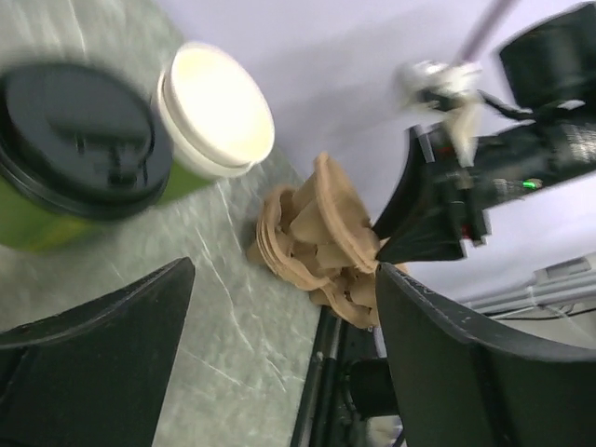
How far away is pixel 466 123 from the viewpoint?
255 mm

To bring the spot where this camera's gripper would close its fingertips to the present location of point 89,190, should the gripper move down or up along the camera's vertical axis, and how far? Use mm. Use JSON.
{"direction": "up", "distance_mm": 33}

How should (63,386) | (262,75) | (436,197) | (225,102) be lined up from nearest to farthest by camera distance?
(63,386)
(225,102)
(436,197)
(262,75)

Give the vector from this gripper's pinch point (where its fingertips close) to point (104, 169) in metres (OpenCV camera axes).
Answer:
(-0.083, -0.044, 0.019)

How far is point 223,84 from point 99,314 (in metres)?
0.205

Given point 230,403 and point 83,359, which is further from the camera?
point 230,403

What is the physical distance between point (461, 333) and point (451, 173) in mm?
212

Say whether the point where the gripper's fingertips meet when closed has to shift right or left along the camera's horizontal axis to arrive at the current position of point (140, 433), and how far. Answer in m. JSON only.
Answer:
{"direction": "left", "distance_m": 0.039}

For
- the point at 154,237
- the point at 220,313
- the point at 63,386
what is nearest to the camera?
the point at 63,386

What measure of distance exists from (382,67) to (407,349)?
44.6 centimetres

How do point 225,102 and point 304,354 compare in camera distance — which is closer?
point 225,102

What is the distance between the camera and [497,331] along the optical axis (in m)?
0.078

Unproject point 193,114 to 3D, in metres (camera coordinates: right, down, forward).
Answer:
(-0.063, -0.068, 0.221)

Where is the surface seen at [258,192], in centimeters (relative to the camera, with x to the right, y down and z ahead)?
(-4.7, -4.1, 45.0)

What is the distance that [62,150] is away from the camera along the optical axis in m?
0.156

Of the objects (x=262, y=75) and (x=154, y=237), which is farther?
(x=262, y=75)

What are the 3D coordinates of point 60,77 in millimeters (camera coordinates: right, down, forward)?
(-111, -69, 169)

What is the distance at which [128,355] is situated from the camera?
95mm

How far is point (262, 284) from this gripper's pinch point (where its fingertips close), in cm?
25.5

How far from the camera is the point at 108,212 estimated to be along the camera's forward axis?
17.6 centimetres

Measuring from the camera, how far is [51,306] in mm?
237

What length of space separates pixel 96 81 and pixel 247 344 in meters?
0.259

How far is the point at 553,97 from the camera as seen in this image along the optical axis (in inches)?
10.70

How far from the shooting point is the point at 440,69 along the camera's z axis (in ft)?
0.795

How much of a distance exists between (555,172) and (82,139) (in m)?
0.312

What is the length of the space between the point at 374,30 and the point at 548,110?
0.804 ft

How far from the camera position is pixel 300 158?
582 mm
